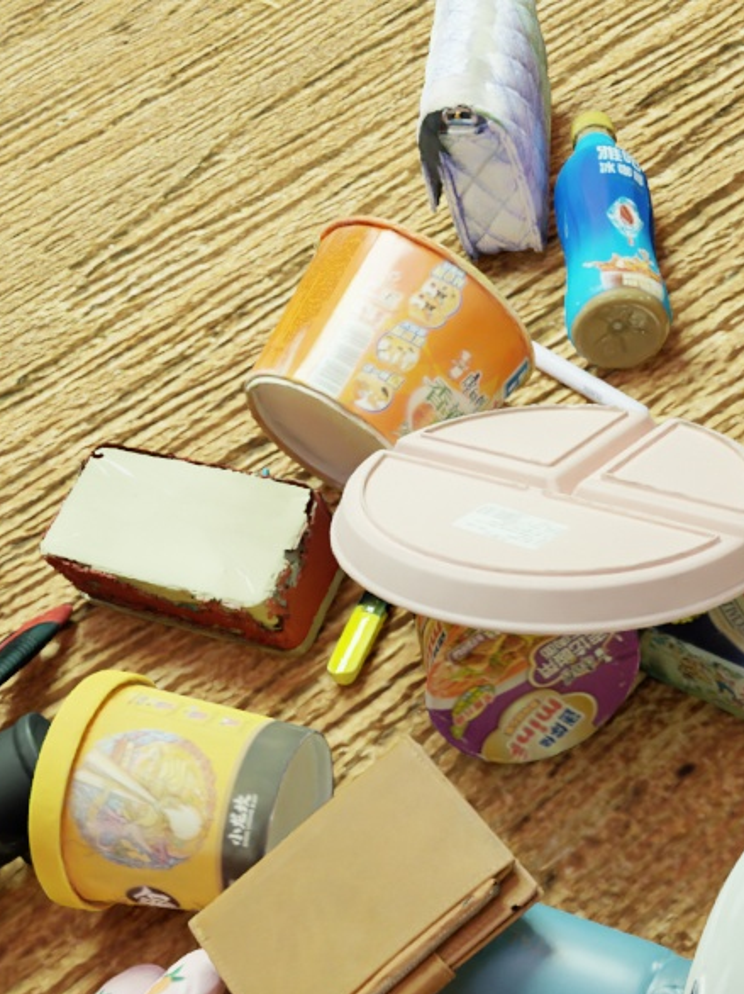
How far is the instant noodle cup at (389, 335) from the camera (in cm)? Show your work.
Edges: (457, 257), (315, 475)
True span ~ 15.2 cm
Span in pixels = sqrt((457 - 315)**2 + (475 - 257)**2) = 260 px
Focal length ~ 1560 px
Depth = focal length * true span / span in pixels = 1560 * 15.2 / 260 = 91.2 cm
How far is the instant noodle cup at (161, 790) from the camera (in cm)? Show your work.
Edges: (30, 788), (333, 788)
True span ~ 14.9 cm
Span in pixels = 333 - 30 = 303 px
Depth = focal length * true span / span in pixels = 1560 * 14.9 / 303 = 76.7 cm
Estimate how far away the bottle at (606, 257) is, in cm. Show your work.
Edges: (581, 113), (631, 369)
True span ~ 16.9 cm
Span in pixels = sqrt((631 - 581)**2 + (369 - 113)**2) = 261 px
Depth = focal length * true span / span in pixels = 1560 * 16.9 / 261 = 101.0 cm
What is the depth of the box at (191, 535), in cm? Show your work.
Edges: (59, 506), (339, 583)
True span ~ 16.6 cm
Span in pixels = sqrt((339 - 59)**2 + (583 - 506)**2) = 290 px
Depth = focal length * true span / span in pixels = 1560 * 16.6 / 290 = 89.3 cm
